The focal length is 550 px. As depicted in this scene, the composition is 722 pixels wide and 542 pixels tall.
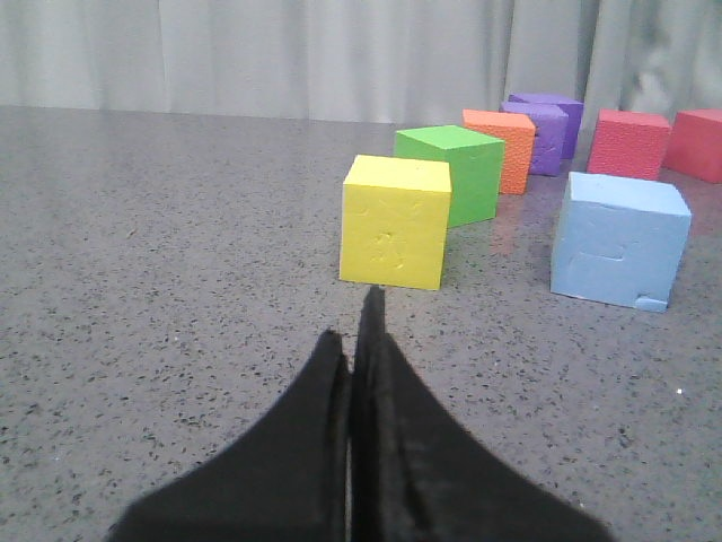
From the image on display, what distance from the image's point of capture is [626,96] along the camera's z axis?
0.76 meters

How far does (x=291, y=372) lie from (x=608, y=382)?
145 mm

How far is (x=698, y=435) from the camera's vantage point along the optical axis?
226mm

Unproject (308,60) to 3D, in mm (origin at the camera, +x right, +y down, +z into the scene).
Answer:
(-69, -240, 719)

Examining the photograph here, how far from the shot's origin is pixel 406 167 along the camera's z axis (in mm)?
340

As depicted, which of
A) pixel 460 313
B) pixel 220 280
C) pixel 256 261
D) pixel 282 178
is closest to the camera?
pixel 460 313

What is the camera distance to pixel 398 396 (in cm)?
8.9

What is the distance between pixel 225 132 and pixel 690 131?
0.51 m

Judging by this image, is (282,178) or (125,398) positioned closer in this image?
(125,398)

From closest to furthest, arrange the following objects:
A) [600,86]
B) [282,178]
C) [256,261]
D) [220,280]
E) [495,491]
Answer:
[495,491] → [220,280] → [256,261] → [282,178] → [600,86]

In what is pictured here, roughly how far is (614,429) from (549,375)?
0.04 meters

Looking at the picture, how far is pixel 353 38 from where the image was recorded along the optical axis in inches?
27.99

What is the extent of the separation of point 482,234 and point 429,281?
103mm

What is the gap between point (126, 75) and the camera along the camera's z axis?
71.8cm

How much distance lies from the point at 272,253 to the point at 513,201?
22.7 cm

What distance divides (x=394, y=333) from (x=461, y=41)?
1.773 feet

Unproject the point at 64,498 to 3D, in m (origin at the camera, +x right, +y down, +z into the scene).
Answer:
(-0.098, 0.083, 0.184)

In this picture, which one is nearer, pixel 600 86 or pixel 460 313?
pixel 460 313

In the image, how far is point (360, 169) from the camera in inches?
12.94

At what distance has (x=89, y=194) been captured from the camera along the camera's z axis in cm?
44.3

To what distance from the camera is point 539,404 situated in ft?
0.78

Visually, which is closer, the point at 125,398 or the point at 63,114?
the point at 125,398

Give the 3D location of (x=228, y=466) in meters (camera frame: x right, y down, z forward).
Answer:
(-0.016, 0.026, 0.067)
